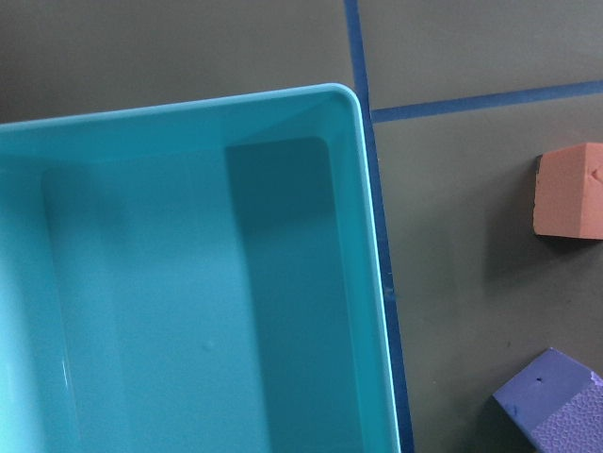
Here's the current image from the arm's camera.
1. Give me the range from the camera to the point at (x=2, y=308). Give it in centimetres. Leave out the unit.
29.5
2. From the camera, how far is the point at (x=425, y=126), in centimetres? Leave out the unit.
33.8
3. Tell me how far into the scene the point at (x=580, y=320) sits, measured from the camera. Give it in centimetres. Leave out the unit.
34.6
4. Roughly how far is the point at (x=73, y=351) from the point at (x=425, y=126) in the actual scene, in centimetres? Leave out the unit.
32.8
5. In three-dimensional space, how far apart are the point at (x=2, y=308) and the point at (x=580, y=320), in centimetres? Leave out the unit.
42.8
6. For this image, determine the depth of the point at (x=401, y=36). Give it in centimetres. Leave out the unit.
33.4
